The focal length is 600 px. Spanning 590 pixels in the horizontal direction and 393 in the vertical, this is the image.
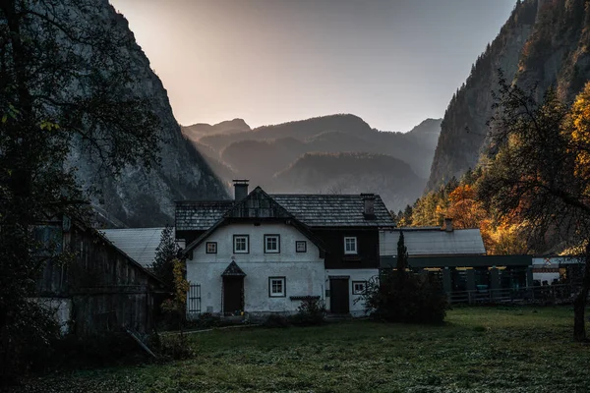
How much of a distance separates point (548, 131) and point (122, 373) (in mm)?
16775

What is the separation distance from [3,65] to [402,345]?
17.4 metres

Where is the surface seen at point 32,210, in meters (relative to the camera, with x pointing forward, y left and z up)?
(13.46, 5.90, -0.32)

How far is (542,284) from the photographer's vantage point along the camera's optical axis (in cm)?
6131

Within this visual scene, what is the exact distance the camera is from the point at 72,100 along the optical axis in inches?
634

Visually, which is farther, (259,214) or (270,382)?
(259,214)

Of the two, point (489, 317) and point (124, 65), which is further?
point (489, 317)

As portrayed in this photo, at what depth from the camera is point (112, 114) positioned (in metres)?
15.2

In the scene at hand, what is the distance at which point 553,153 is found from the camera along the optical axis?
2128cm

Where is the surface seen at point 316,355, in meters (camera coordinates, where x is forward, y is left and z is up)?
(21.98, -0.78, -5.84)

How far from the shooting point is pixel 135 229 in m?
67.4

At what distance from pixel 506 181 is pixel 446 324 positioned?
41.5 ft

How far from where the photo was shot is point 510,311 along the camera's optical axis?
42812 mm

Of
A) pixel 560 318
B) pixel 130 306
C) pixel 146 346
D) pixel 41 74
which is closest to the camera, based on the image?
pixel 41 74

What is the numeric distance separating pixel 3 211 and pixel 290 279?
28516 millimetres

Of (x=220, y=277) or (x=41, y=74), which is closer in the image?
(x=41, y=74)

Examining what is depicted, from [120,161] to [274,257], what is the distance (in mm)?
25674

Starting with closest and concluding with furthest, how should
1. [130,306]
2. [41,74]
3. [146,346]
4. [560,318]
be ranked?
[41,74], [146,346], [130,306], [560,318]

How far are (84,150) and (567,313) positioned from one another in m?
34.7

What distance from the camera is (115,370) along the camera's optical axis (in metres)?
19.2

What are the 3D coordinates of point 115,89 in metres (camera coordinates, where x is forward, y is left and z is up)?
(15.42, 4.63, 2.75)

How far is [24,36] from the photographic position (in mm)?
12258

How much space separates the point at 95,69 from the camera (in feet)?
47.6
